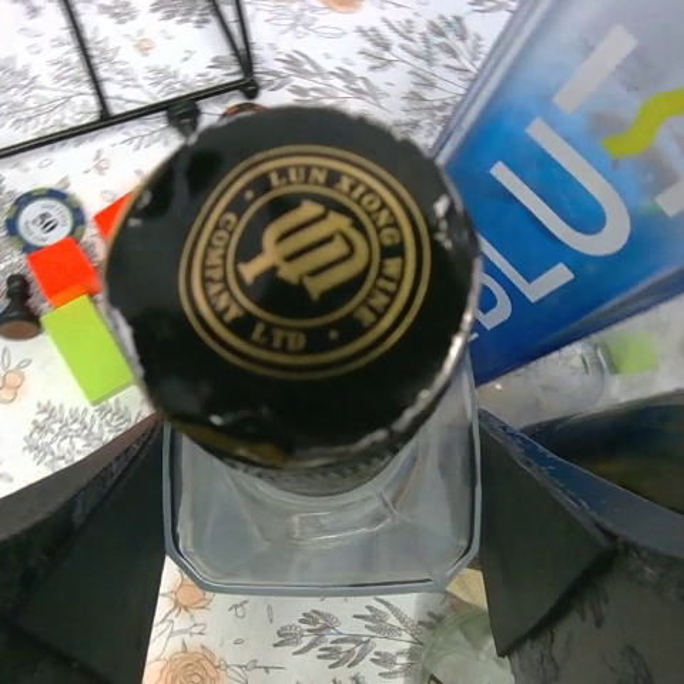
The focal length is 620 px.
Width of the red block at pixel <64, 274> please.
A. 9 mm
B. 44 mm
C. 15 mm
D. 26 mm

D.

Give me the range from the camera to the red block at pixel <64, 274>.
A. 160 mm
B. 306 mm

B.

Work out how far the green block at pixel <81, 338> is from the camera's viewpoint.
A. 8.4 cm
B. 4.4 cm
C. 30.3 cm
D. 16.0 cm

C.

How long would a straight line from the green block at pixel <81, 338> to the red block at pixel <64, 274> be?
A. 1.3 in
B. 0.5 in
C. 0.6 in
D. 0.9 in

A.

